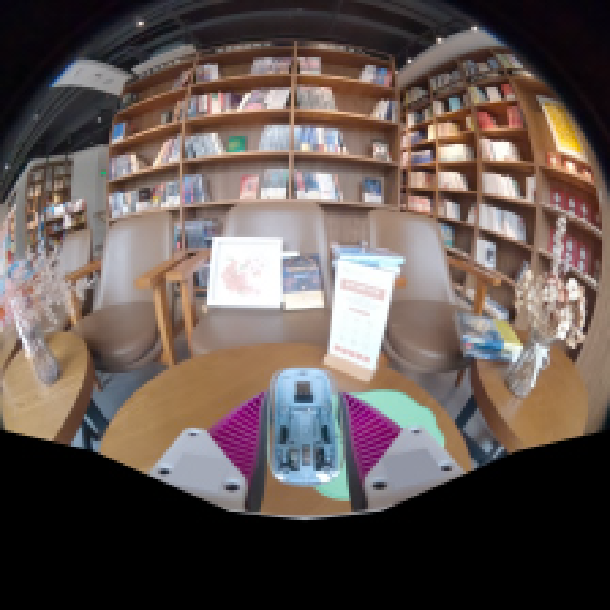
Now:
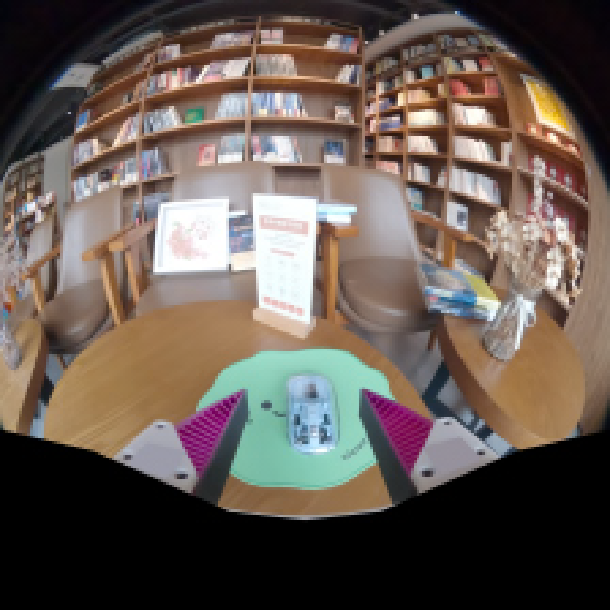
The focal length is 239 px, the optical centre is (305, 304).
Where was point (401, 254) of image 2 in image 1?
[437, 297]
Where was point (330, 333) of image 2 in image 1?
[389, 377]
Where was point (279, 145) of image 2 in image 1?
[320, 181]
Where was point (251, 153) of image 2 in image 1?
[295, 189]
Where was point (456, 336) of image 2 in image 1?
[485, 377]
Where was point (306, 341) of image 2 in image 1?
[370, 384]
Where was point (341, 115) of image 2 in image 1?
[379, 153]
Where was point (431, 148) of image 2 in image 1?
[461, 184]
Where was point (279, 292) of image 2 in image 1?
[350, 343]
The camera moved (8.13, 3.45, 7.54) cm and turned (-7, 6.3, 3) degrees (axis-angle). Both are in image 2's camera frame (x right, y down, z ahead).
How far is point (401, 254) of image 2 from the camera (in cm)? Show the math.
Same point in image 1: (437, 297)
Lens distortion: too large to triangulate
Estimated depth ≈ 107.0 cm
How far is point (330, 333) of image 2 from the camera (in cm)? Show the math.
Same point in image 1: (389, 377)
Lens distortion: too large to triangulate
Estimated depth ≈ 40.2 cm
